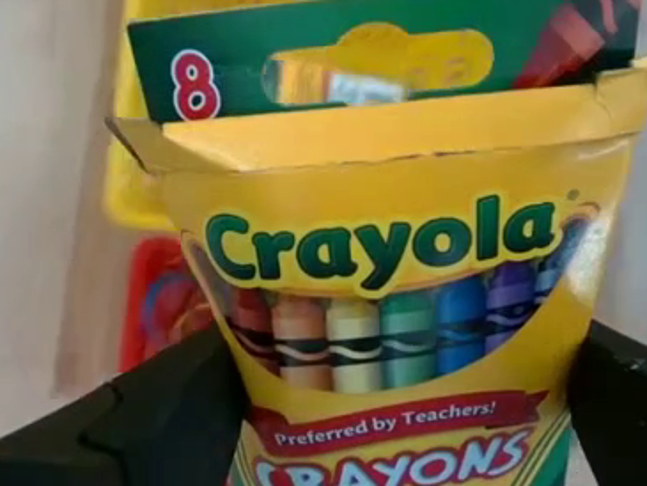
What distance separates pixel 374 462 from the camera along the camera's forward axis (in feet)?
0.303

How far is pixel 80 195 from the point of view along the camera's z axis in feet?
0.789

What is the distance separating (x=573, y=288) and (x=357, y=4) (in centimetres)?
5.1

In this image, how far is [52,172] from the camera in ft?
0.773

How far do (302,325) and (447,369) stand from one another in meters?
0.023

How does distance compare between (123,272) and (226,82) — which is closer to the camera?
(226,82)

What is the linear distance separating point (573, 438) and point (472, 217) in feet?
0.186

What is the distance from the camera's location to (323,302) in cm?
7.9

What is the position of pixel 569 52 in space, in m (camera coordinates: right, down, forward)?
(0.032, -0.025, 0.072)

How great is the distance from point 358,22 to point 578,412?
0.236 ft

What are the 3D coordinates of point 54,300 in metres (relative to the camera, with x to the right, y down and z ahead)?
(-0.109, 0.023, 0.237)

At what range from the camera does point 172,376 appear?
7.8 cm

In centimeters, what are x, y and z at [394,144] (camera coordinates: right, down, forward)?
(0.9, -1.2, 7.1)

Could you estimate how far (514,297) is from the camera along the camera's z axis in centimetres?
8.2

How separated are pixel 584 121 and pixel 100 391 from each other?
2.75 inches

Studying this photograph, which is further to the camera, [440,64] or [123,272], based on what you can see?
[123,272]

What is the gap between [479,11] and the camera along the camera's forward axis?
0.071m

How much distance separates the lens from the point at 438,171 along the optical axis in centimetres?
7.2

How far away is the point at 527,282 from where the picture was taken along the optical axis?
81mm

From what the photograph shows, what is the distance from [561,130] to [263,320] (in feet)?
0.155
